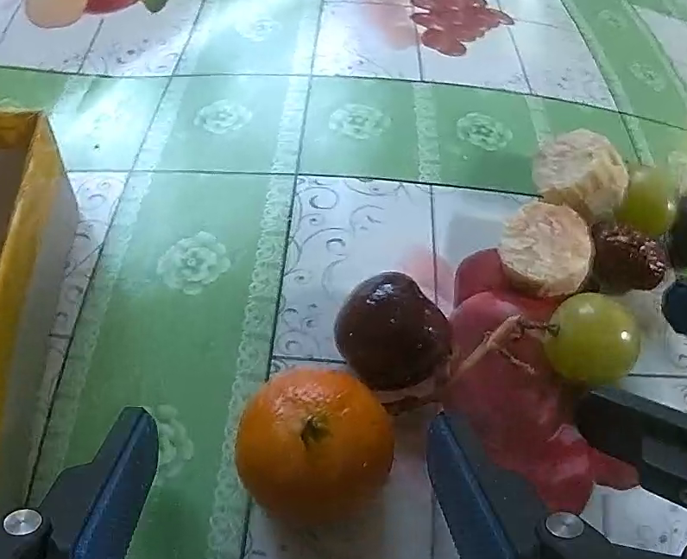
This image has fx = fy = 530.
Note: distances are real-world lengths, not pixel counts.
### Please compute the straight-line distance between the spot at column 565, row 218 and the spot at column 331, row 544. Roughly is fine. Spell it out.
Twelve centimetres.

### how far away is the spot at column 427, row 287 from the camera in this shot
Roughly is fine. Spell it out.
Sixteen centimetres.

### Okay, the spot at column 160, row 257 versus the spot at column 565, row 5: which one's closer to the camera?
The spot at column 160, row 257.

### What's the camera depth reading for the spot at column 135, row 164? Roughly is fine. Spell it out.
Eighteen centimetres.

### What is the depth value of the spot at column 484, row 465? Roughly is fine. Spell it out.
Ten centimetres.

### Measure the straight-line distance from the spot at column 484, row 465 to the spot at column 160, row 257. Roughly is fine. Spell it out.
Twelve centimetres.

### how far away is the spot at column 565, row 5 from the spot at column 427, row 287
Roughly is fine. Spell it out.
Twenty-three centimetres.

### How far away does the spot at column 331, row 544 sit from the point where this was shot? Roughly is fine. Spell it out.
Twelve centimetres.

